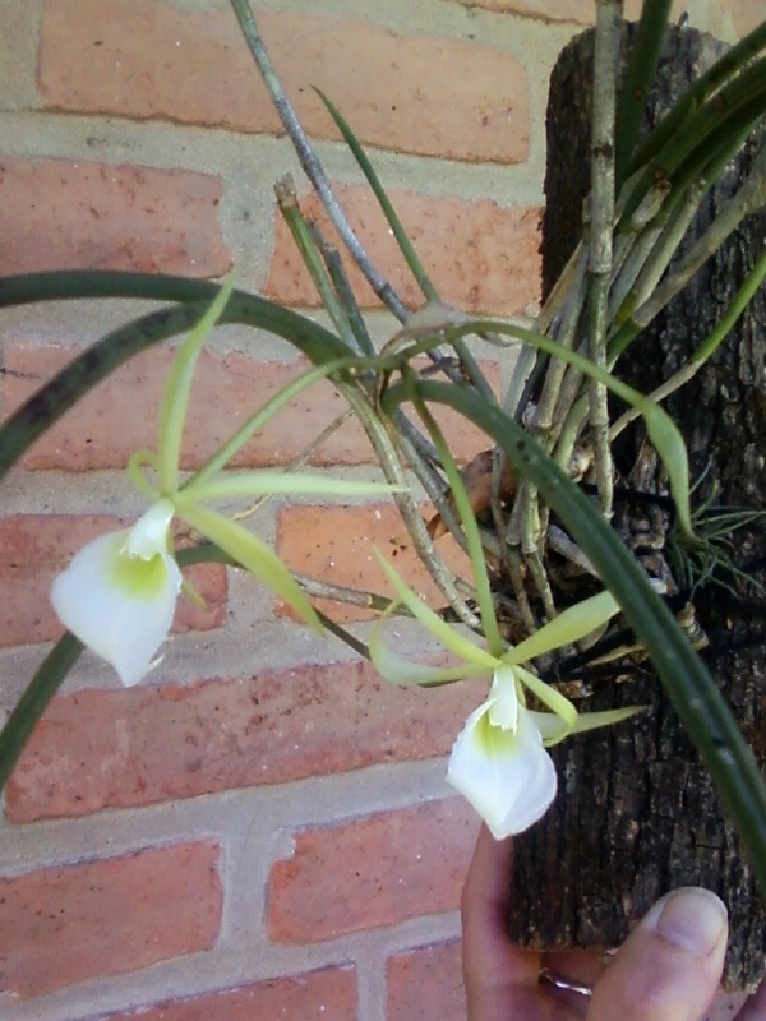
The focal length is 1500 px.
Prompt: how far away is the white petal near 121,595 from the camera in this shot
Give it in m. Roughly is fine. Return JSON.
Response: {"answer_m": 0.31}

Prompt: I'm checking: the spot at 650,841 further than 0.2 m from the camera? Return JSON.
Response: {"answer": true}

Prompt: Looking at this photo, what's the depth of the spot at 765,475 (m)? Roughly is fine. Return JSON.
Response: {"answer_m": 0.42}

